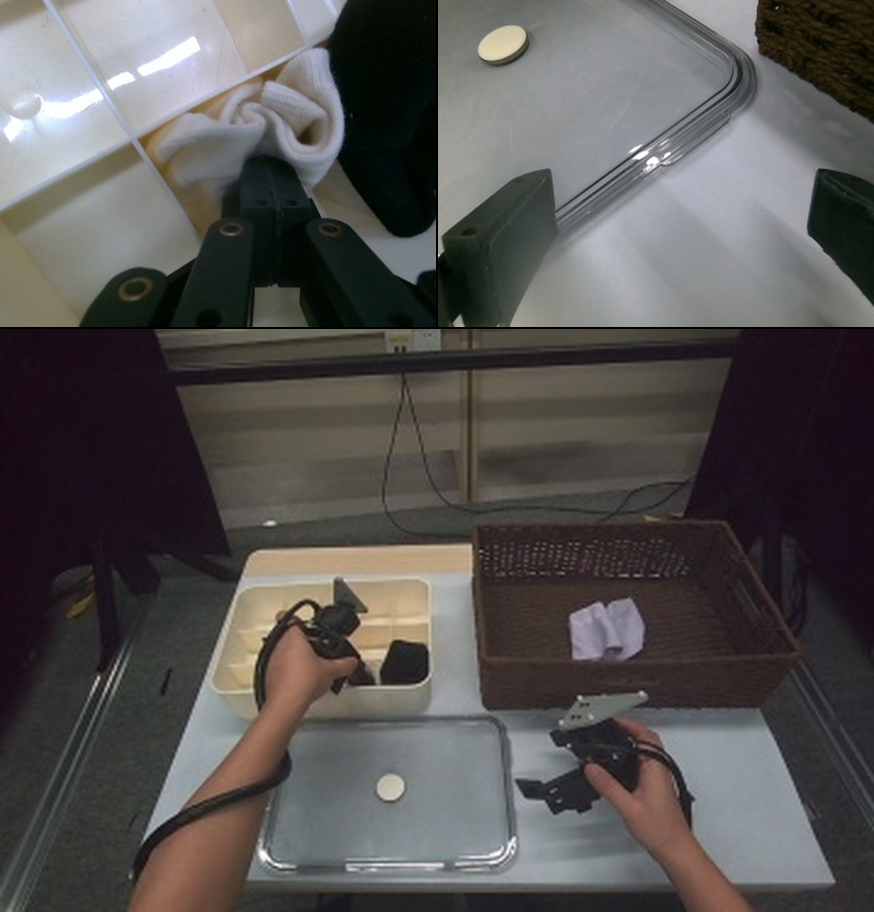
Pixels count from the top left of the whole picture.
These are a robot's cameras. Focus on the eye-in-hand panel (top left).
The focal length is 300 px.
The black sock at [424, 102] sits 7 cm from the camera.
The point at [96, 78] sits 12 cm from the camera.
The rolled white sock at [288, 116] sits 8 cm from the camera.
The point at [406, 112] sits 7 cm from the camera.
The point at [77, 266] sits 12 cm from the camera.
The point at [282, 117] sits 8 cm from the camera.
